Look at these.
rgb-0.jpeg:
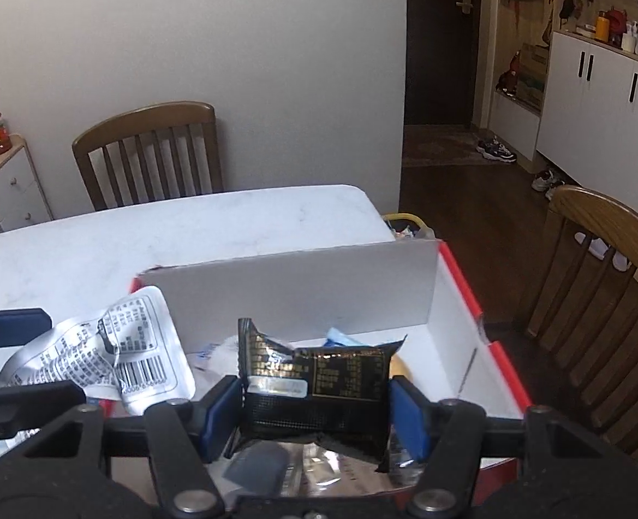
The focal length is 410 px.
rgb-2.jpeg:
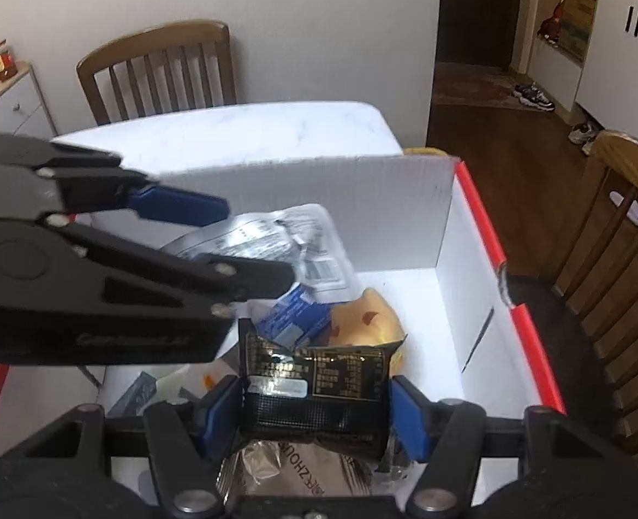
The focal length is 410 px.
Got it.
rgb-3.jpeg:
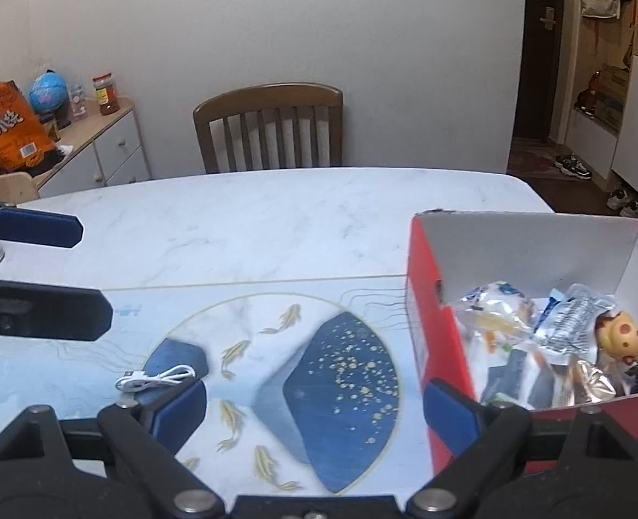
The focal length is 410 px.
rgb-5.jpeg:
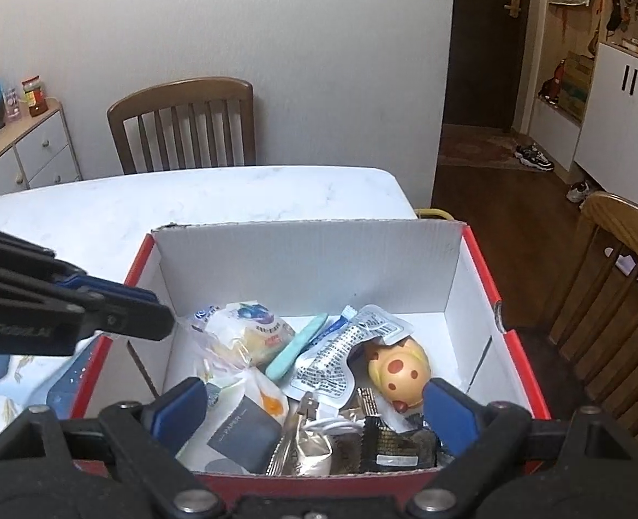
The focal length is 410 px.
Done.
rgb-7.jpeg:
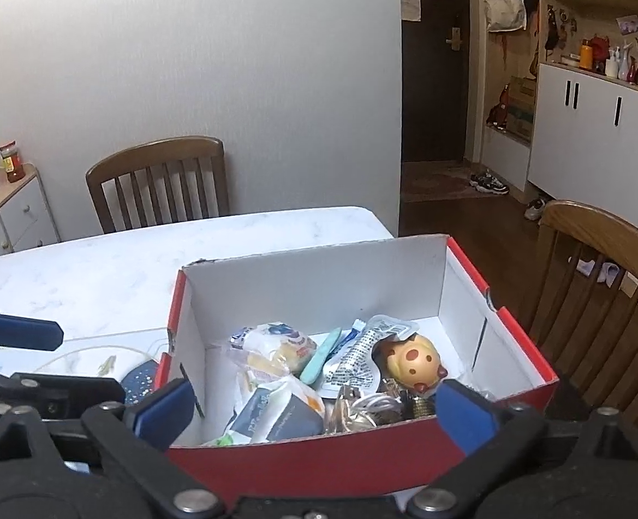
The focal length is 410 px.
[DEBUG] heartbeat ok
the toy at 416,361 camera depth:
337 millimeters.
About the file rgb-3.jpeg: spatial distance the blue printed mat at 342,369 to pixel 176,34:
1178 millimeters.
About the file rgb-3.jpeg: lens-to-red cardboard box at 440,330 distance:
271 millimeters.
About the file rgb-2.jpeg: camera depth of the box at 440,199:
281 millimeters.
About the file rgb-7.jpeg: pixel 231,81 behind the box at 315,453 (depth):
949 millimeters.
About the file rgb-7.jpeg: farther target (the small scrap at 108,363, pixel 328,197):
Pixel 328,197.
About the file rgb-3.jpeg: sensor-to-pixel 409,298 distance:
389 millimeters.
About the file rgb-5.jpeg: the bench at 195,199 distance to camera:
592 millimeters.
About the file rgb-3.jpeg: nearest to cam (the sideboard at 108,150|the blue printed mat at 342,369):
The blue printed mat.
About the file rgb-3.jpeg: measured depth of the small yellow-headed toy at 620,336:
299 millimeters.
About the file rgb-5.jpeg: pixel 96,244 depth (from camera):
511 millimeters.
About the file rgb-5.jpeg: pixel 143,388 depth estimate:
293 millimeters.
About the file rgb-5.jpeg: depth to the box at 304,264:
362 millimeters.
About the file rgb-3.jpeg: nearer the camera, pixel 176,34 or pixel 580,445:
Pixel 580,445.
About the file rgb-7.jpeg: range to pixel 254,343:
362 millimeters.
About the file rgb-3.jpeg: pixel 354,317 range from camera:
415 millimeters.
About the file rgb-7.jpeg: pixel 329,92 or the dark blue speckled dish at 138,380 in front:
The dark blue speckled dish at 138,380.
